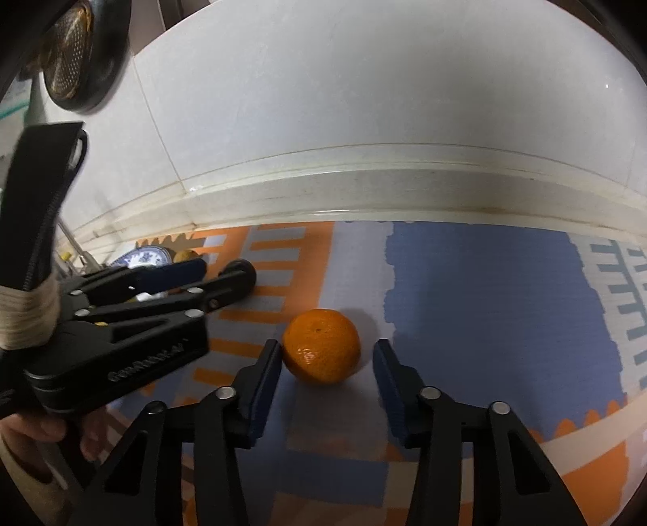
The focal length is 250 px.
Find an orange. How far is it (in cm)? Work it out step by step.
Pixel: (320, 340)
Edge pixels: (283, 346), (360, 346)
Apparent size = 360 - 283 = 77 px
Real size ≈ 3.6 cm
Depth = focal length * real size / apparent size = 250 * 3.6 / 77 = 11.7 cm
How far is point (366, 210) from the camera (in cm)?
23.0
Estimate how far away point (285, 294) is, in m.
0.178
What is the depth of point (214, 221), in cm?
27.3
